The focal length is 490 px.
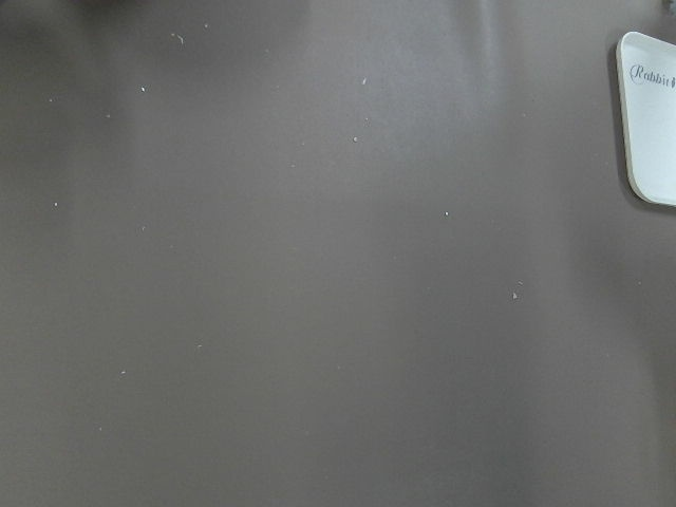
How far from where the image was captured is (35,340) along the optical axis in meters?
0.332

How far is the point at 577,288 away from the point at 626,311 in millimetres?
77

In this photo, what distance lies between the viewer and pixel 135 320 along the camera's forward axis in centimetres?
35.7

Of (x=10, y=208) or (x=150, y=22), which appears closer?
(x=10, y=208)

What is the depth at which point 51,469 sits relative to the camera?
324 mm

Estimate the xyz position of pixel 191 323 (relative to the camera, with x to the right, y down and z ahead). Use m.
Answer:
(-0.111, 0.051, 0.372)

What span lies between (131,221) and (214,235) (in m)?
0.061

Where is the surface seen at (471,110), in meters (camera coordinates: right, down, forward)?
(0.137, -0.151, 0.508)

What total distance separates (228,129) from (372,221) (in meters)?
0.147

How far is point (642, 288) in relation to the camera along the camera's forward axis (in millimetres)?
567

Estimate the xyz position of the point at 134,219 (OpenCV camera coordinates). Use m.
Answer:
(-0.152, -0.028, 0.367)

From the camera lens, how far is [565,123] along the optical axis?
55.8 cm

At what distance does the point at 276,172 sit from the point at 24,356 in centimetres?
22.7

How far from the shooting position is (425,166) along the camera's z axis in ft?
1.560

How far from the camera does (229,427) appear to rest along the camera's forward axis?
0.371m

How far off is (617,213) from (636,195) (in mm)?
44

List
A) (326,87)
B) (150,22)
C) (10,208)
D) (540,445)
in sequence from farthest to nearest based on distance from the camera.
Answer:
(540,445)
(326,87)
(150,22)
(10,208)

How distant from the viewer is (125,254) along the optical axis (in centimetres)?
36.1

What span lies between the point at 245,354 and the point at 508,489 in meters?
0.280

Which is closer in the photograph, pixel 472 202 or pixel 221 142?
pixel 221 142

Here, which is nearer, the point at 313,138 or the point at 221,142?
the point at 221,142

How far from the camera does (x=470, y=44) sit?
1.708ft

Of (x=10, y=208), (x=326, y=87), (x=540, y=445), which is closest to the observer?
(x=10, y=208)
